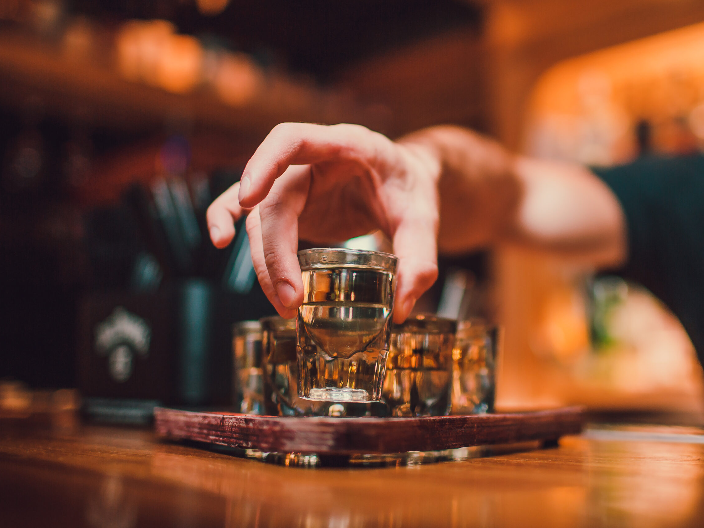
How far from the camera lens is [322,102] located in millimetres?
2375

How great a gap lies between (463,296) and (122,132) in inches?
55.6

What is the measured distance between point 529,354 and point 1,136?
6.18ft

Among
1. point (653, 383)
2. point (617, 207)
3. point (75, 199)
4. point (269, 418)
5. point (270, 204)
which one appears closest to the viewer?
point (269, 418)

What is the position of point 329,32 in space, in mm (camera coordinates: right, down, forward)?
(-87, -911, 2501)

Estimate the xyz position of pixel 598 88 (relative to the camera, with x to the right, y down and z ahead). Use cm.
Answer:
(83, -59, 211)

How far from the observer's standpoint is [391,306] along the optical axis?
45 centimetres

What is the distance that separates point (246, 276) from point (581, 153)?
155cm

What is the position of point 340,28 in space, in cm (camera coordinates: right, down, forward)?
(-5, -92, 249)

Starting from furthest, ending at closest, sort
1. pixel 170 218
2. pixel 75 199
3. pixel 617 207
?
pixel 75 199 > pixel 617 207 > pixel 170 218

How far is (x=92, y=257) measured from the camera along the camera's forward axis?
1.09 meters

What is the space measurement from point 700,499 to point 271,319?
30 cm

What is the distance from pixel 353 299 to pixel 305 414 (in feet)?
0.31

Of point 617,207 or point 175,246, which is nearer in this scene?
point 175,246

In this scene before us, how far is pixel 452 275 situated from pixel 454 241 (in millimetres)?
1263

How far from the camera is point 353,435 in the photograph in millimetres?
375

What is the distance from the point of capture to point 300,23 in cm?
241

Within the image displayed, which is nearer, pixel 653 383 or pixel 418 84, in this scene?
pixel 653 383

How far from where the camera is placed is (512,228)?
1214 millimetres

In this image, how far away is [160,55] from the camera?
1.91 m

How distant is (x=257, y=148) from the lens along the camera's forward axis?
45 cm

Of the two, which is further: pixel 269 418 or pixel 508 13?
pixel 508 13

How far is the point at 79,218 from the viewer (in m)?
2.09
